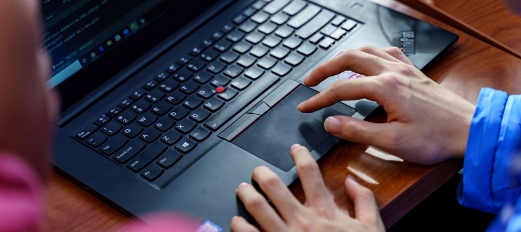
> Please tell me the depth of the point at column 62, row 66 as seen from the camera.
Around 86.3 cm
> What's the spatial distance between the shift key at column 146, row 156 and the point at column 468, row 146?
Around 29.9 cm
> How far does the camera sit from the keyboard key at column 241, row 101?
Around 87.4 cm
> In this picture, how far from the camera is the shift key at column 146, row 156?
Around 81.9 cm
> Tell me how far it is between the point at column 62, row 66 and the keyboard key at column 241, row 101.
Around 18.2 cm
